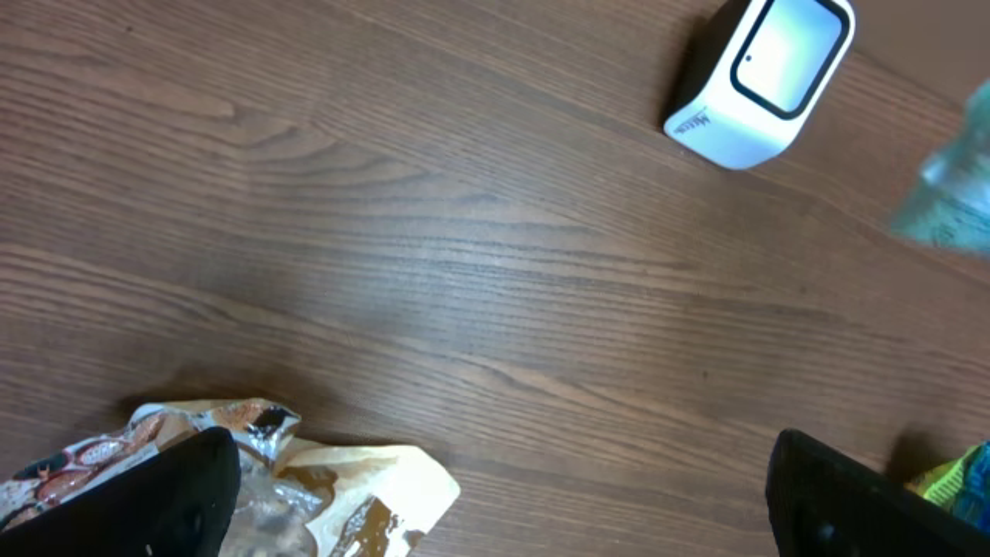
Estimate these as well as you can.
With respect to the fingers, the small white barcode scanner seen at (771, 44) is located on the right.
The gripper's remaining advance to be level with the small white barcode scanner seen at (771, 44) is 33 cm.
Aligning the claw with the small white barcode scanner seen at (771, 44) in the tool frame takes 20 cm to the right and 7 cm up.
